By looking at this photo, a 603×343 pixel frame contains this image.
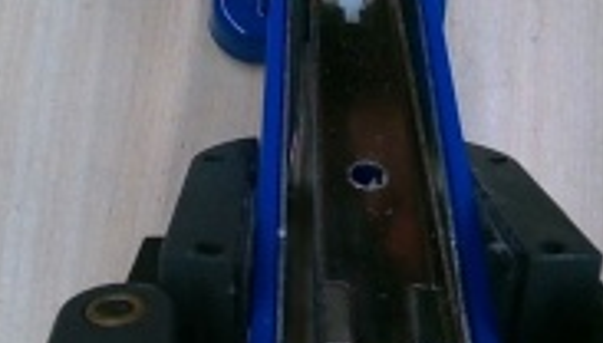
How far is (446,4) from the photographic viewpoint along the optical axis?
0.526ft

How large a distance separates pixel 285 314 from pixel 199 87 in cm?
8.8

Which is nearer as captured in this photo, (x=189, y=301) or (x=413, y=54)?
(x=189, y=301)

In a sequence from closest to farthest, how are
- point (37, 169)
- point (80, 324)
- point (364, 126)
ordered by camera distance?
point (80, 324), point (364, 126), point (37, 169)

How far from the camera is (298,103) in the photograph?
0.087 metres

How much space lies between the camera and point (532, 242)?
0.072 meters

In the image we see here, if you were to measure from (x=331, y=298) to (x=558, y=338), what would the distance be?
0.023 metres

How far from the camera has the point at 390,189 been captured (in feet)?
0.261

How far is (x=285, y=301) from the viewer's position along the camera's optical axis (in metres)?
0.074

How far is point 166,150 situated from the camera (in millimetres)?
149

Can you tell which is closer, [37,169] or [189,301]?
[189,301]

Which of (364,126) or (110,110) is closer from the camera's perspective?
(364,126)

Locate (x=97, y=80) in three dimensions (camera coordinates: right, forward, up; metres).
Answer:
(-0.043, 0.152, 0.019)

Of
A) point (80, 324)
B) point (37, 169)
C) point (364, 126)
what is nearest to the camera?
point (80, 324)

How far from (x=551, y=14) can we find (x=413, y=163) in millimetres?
97

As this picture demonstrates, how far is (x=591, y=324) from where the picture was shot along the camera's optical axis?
69 millimetres

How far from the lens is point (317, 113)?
0.280 ft

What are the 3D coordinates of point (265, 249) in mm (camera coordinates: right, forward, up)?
(-4, 77, -8)

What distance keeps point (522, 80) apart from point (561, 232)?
0.296ft

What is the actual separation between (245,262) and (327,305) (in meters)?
0.010

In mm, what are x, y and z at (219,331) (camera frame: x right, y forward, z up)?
(-8, 70, -16)

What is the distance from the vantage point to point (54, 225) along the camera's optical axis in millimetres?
144

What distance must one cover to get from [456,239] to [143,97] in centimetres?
9.3
